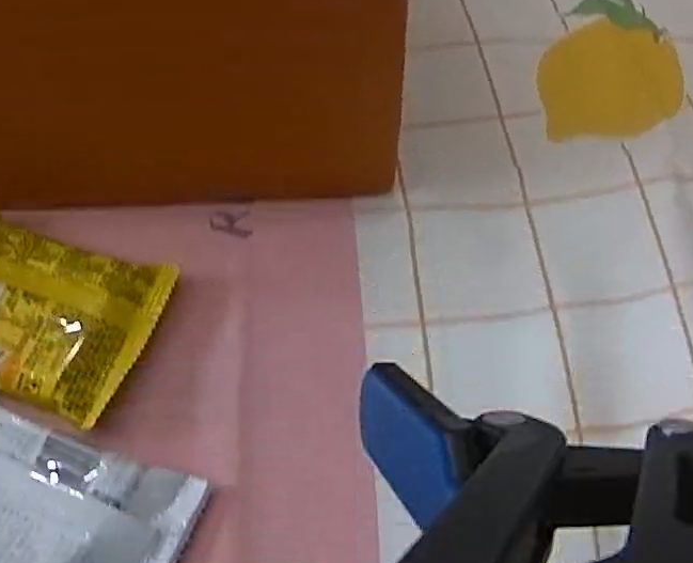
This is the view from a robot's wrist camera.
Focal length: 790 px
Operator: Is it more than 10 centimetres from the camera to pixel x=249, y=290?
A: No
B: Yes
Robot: B: Yes
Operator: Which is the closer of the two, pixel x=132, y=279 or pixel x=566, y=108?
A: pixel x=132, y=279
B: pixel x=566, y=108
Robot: A: pixel x=132, y=279
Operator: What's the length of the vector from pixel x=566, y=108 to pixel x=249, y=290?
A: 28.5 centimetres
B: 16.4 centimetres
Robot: B: 16.4 centimetres
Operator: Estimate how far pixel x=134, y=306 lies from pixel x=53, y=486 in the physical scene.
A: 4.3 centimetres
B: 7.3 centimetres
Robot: B: 7.3 centimetres
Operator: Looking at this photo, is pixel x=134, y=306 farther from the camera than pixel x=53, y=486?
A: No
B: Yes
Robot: B: Yes
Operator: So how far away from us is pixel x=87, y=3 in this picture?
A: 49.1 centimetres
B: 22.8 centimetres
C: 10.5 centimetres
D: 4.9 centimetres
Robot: B: 22.8 centimetres
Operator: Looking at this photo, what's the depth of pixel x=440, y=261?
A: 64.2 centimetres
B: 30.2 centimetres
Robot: B: 30.2 centimetres
